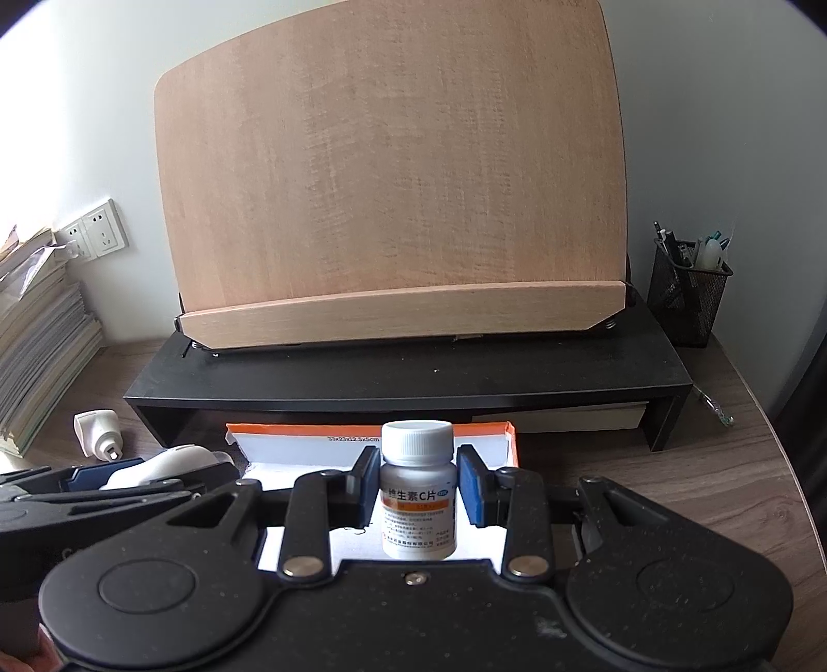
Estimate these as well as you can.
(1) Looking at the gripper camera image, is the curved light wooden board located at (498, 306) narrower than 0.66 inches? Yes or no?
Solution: No.
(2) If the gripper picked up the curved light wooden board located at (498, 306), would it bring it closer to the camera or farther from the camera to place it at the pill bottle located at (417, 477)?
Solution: Closer.
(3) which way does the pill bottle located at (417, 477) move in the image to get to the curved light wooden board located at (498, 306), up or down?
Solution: Up.
